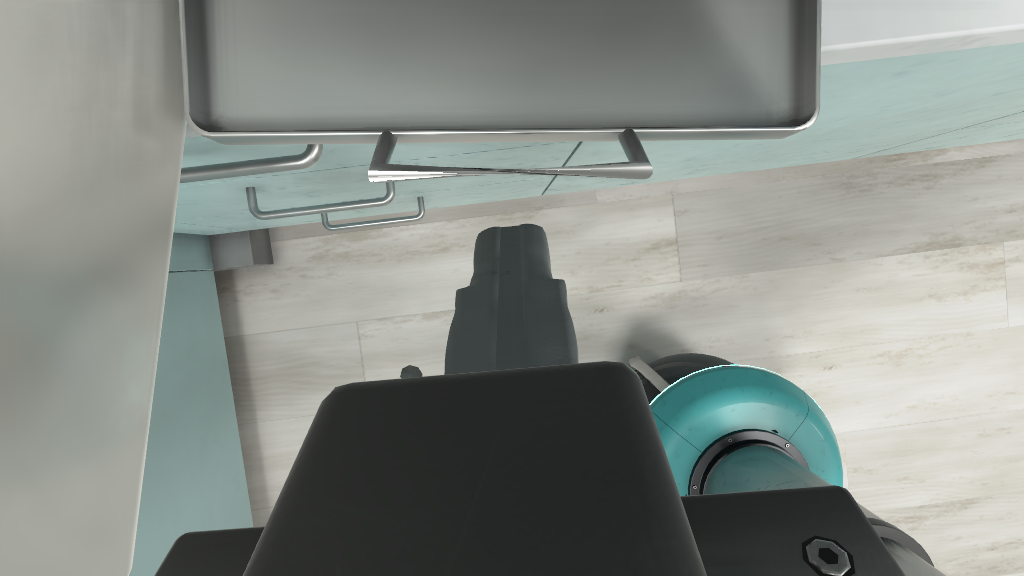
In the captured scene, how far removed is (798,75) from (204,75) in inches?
8.09

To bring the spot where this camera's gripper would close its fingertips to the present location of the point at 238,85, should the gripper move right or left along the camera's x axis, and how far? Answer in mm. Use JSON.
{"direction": "left", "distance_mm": 95}

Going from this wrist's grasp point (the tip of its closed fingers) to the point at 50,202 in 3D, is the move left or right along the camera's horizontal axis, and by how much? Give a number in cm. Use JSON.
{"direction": "left", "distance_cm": 13.9}

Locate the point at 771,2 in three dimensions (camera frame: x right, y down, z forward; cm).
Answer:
(9.2, -10.1, 18.6)

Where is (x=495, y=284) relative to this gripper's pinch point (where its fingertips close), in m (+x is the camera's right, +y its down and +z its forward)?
(-0.004, 0.012, -0.038)

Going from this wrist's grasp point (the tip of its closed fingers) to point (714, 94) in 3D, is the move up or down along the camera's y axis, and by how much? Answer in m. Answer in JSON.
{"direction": "up", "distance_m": 0.057}

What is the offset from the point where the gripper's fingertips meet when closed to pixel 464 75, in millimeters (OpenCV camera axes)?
(-17, -62, 16)

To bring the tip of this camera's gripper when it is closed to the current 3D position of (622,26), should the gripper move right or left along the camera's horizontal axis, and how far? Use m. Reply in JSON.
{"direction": "right", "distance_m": 0.039}

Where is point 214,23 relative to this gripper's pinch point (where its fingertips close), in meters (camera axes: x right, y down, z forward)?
(-0.103, -0.079, 0.012)

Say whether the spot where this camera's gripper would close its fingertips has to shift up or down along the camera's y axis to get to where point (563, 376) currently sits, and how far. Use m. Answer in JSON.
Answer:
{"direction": "down", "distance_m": 0.021}

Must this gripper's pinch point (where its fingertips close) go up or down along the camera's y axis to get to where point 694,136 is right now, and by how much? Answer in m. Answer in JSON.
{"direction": "up", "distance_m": 0.040}

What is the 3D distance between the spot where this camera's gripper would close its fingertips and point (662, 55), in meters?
0.090

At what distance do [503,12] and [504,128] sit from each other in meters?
0.045

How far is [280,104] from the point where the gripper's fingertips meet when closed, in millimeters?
97

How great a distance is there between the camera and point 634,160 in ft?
0.524

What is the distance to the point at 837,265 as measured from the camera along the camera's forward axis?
3.956ft

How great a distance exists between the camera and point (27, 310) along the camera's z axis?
0.508 feet

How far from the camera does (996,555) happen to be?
4.131 feet

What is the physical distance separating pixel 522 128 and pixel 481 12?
0.153 feet

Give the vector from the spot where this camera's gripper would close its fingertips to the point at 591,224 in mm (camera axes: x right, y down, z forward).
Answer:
(179, -131, 1015)
